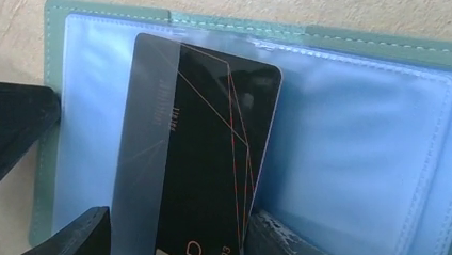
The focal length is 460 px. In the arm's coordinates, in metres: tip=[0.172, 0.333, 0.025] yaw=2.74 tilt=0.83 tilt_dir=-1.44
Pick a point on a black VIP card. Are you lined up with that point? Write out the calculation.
Black VIP card: pixel (227, 85)
Where the gripper would land, going straight down: (184, 218)
Gap right in the picture ≈ 0.016 m
Gap up in the picture ≈ 0.044 m
Picture right, in the arm's axes = (cos(yaw), sin(yaw)) = (cos(2.74), sin(2.74)) = (-0.920, 0.391)
Picture up, in the arm's axes = (-sin(yaw), cos(yaw)) = (-0.391, -0.920)
Move = gap right * picture right + gap up * picture up = 0.016 * (-0.920, 0.391) + 0.044 * (-0.391, -0.920) = (-0.032, -0.034) m
Goal = tip + move = (0.172, 0.333) + (-0.032, -0.034) = (0.140, 0.299) m
Length of the move = sqrt((-0.032)^2 + (-0.034)^2) = 0.047 m
Lined up (within 0.02 m)? 0.047 >= 0.02, so no
